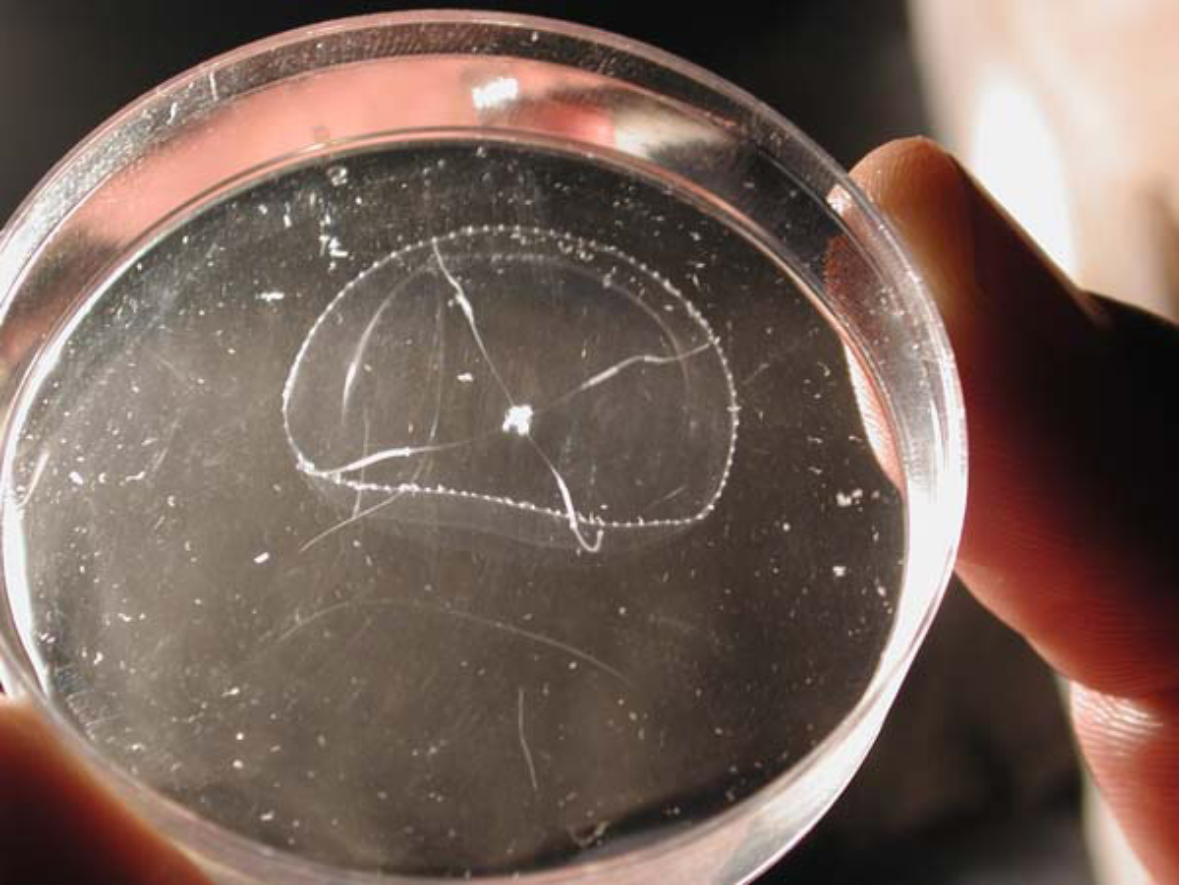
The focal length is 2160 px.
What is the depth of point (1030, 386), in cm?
14.0
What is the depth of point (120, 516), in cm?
12.4
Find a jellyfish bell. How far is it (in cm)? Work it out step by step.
Position in the image: (515, 396)
Edges: (287, 376), (735, 412)
Apparent size = √((735 − 287)² + (412 − 376)²) = 449 px
Real size ≈ 2.7 cm
Depth = focal length × real size / apparent size = 2160 × 2.7 / 449 = 13.0 cm
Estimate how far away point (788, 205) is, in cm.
13.3
